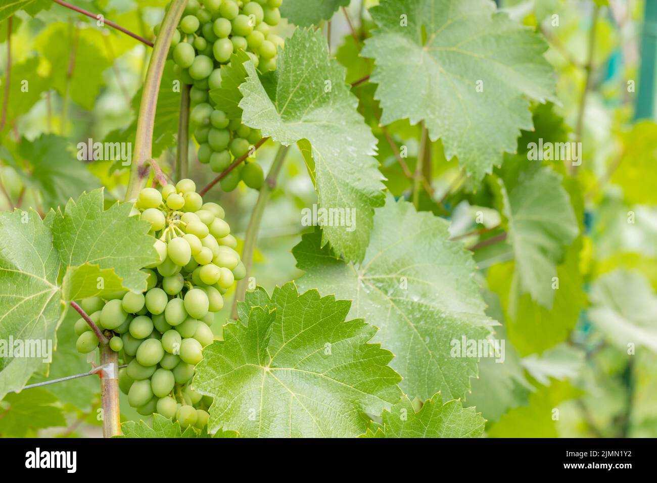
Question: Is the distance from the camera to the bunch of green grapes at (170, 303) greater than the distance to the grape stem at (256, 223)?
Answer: nope

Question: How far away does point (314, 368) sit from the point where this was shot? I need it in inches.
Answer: About 23.4 inches from the camera.

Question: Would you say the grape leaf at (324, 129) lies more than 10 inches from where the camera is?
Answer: yep

